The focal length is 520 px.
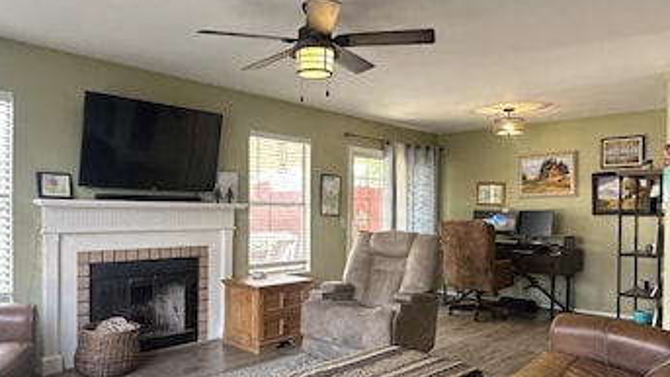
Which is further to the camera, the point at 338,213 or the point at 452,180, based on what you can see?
the point at 452,180

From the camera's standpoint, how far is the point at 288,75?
4448 mm

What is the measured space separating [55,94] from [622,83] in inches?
183

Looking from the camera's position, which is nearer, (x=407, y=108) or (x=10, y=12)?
(x=10, y=12)

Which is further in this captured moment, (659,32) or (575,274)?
(575,274)

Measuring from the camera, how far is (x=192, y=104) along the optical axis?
180 inches

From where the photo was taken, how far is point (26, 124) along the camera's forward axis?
353 cm

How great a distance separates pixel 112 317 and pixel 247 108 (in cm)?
228

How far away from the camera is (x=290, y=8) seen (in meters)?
3.01

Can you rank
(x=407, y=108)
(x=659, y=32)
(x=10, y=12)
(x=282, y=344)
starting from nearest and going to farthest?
(x=10, y=12) < (x=659, y=32) < (x=282, y=344) < (x=407, y=108)

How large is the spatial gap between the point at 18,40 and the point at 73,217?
4.18 ft

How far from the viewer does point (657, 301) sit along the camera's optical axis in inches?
217

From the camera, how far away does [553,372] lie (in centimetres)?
246

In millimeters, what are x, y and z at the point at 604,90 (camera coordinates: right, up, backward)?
(2458, 884, -5114)

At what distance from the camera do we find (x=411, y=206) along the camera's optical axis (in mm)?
7120

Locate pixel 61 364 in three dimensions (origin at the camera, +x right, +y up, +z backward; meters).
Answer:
(-2.00, -1.28, -3.59)

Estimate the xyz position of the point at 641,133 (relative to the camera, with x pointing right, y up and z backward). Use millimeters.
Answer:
(3358, 583, -6135)

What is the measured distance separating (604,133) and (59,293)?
596 cm

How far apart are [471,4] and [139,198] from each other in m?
2.85

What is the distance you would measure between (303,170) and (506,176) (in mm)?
2931

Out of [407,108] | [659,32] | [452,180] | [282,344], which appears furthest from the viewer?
[452,180]

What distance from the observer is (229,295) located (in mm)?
4548

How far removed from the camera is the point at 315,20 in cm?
261
